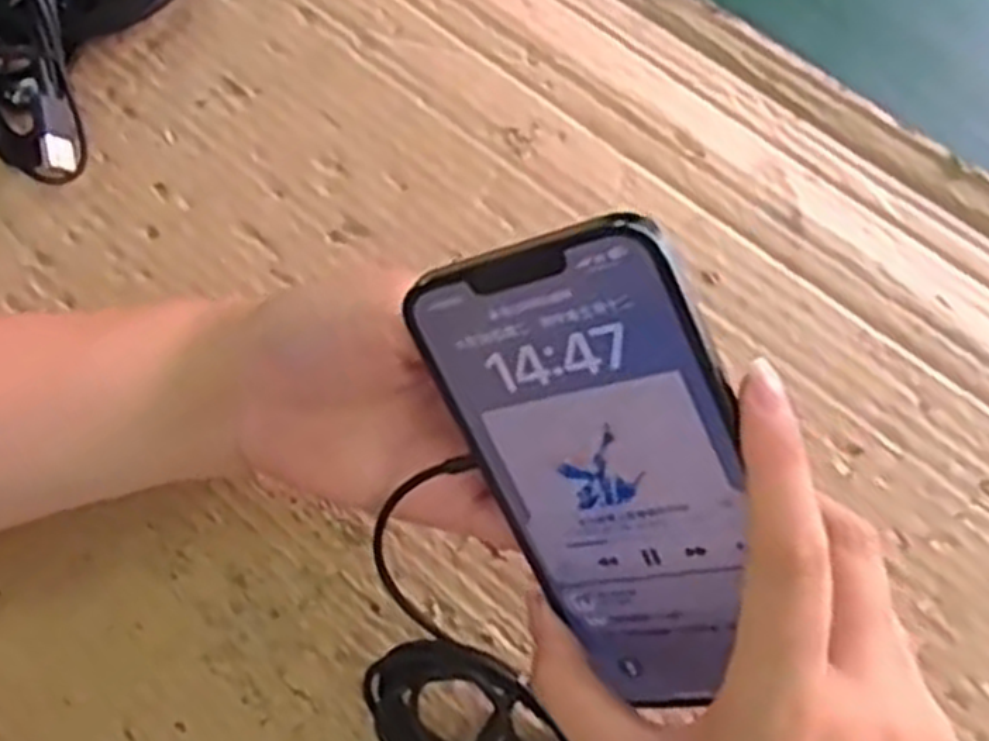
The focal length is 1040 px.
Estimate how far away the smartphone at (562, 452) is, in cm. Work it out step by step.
Edges: (503, 246), (715, 699)
True size parallel to the image plane ≈ 13.1 cm
Apparent size = √((715 − 503)² + (699 − 246)²) = 500 px
Depth = focal length × true size ÷ apparent size = 1040 × 13.1 ÷ 500 = 27.2 cm
